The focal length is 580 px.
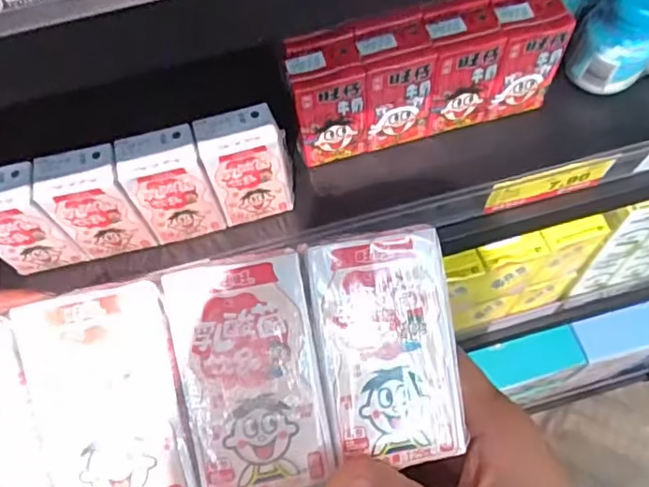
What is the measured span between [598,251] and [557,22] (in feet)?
0.986

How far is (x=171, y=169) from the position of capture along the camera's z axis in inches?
14.01

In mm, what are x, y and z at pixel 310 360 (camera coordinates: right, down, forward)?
(-5, 42, 210)

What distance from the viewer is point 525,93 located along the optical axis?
0.436 meters

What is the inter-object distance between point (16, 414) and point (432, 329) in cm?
14.9

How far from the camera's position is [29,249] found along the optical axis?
39.0 cm

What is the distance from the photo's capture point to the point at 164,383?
205 millimetres

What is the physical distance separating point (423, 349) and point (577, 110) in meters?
0.330

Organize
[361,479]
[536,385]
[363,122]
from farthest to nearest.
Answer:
[536,385] → [363,122] → [361,479]

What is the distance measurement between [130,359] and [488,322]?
0.582 meters

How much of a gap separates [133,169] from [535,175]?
10.53 inches

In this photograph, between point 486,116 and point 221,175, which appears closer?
point 221,175

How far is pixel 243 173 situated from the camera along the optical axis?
0.381m

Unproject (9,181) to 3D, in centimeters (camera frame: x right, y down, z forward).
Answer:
(-19.3, -3.8, 35.6)

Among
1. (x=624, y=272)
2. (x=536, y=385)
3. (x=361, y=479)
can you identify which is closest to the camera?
(x=361, y=479)

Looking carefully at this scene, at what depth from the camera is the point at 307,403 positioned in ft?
0.690

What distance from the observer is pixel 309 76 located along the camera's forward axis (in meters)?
0.377

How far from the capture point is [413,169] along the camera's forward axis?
44.3 cm

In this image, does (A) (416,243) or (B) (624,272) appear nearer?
(A) (416,243)

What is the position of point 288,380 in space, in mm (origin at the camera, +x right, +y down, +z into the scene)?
(-13, 49, 209)

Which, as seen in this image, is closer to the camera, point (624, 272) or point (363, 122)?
point (363, 122)

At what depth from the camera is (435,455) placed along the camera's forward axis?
21.6 centimetres

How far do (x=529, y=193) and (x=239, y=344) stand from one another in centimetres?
27.9
